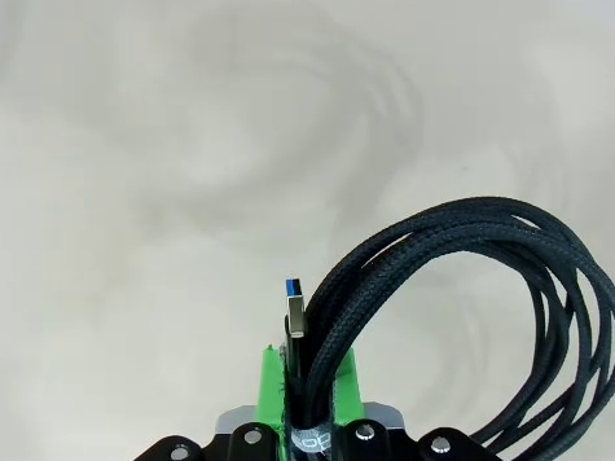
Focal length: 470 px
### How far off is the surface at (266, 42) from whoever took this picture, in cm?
21.0 cm

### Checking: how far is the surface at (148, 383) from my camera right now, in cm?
27.6 cm

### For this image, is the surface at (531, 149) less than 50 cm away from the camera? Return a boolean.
true

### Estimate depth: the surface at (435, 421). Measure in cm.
29.8 cm

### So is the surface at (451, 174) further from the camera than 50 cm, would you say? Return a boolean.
false

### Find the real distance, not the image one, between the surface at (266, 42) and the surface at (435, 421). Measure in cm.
26.2 cm

